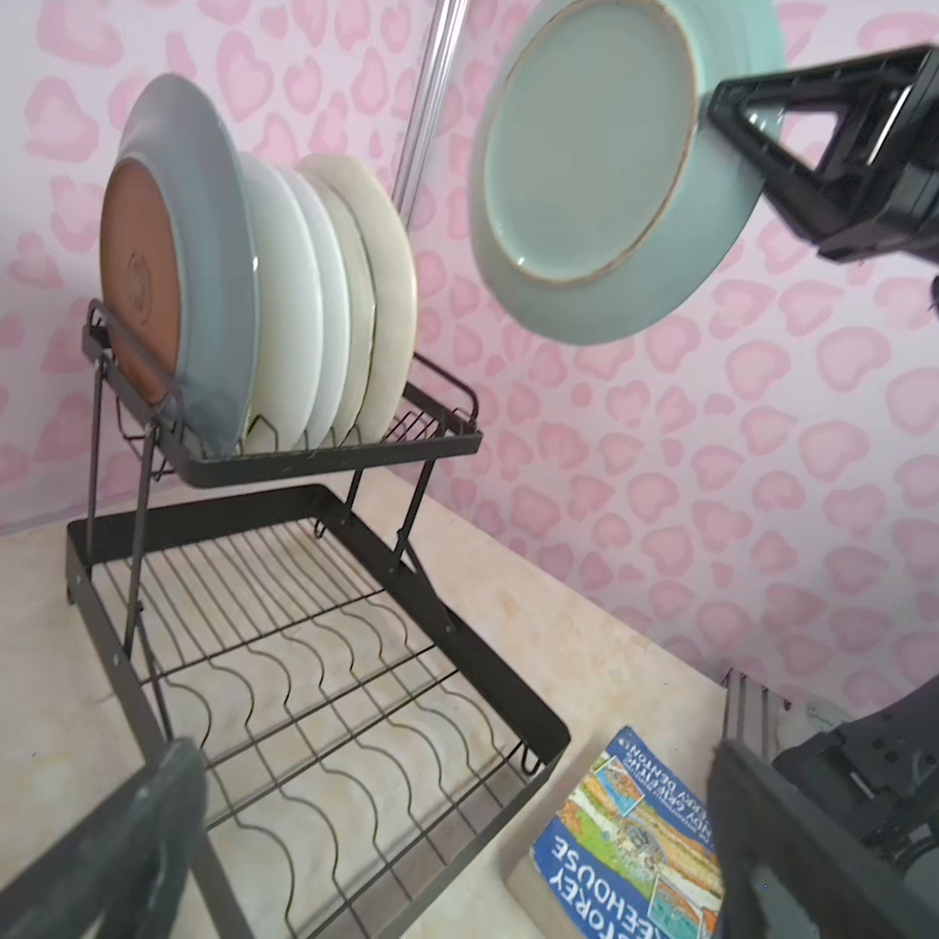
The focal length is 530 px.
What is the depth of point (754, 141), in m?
0.242
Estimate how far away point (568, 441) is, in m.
0.817
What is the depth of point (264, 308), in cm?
30.4
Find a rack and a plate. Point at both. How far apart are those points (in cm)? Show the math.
Rack: pixel (279, 640), depth ≈ 50.9 cm
Plate: pixel (598, 236), depth ≈ 29.6 cm
Difference in the image plane ≈ 37.2 cm
Depth difference = 50.9 − 29.6 = 21.3 cm
Total distance = √(difference in the image plane² + depth difference²) = √(37.2² + 21.3²) = 42.9 cm
